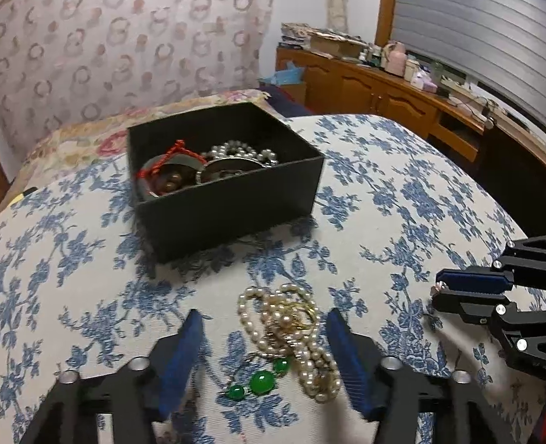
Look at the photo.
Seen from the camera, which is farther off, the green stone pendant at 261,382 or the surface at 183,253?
surface at 183,253

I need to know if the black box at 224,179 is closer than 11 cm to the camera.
No

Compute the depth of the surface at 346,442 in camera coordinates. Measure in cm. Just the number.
9.3

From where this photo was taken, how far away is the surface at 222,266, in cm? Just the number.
17.0

